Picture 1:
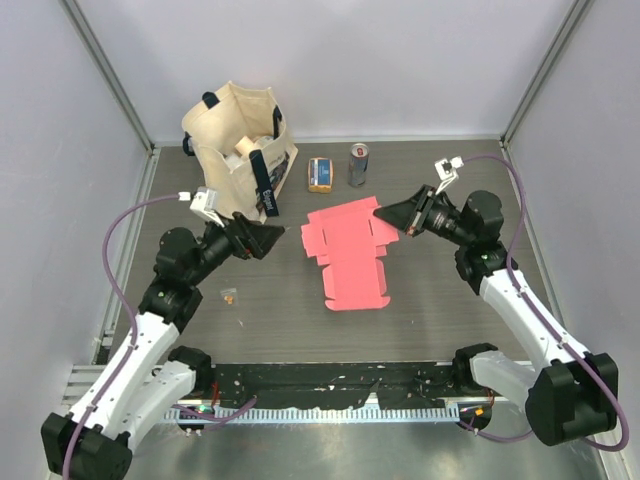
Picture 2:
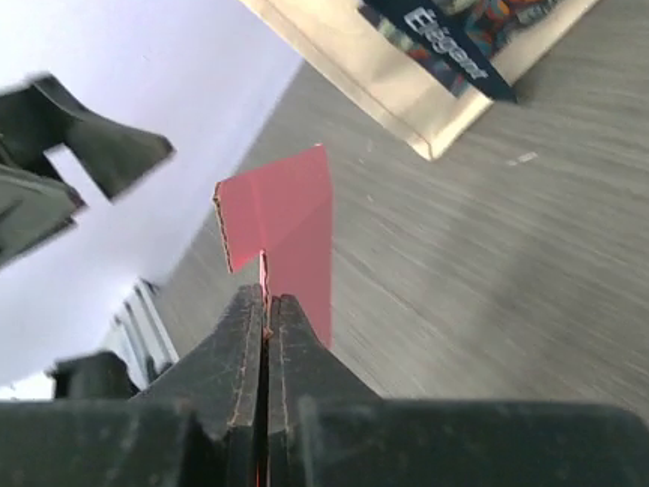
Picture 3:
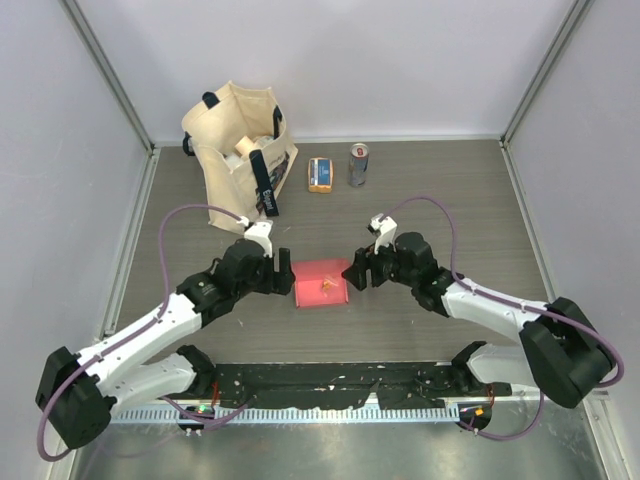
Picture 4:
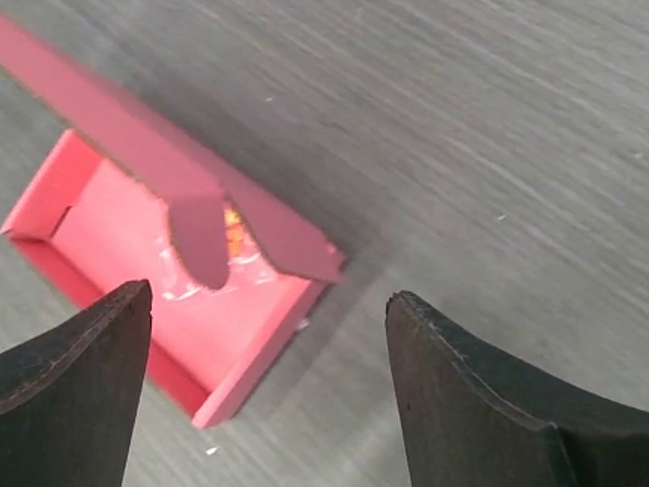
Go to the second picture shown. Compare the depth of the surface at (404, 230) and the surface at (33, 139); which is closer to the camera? surface at (33, 139)
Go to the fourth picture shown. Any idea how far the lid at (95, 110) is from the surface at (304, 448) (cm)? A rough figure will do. 15
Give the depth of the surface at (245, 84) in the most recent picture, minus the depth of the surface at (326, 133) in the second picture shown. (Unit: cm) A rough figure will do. -43
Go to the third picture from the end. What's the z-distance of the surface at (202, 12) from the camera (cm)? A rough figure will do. 77
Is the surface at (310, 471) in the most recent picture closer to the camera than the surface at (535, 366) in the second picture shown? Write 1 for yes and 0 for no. 1
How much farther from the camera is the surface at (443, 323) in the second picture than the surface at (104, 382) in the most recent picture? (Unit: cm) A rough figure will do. 34
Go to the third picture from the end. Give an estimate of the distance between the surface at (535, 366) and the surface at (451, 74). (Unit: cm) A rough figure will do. 24
